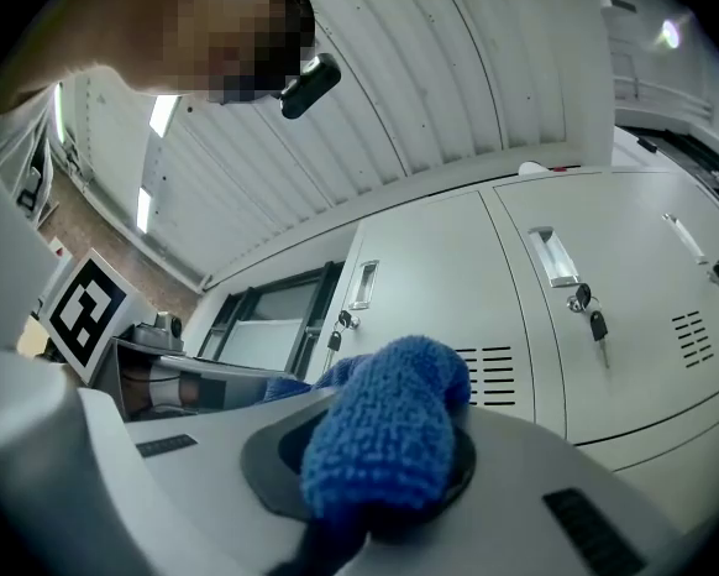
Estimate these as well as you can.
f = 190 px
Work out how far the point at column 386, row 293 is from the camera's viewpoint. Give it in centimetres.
28.8
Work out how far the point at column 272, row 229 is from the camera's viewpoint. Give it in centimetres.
206.4
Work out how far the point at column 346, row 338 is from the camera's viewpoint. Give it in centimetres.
27.6
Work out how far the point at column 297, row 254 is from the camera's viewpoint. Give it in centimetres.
187.5
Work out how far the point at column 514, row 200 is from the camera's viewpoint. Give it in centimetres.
25.4
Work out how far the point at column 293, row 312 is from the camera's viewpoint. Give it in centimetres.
203.0
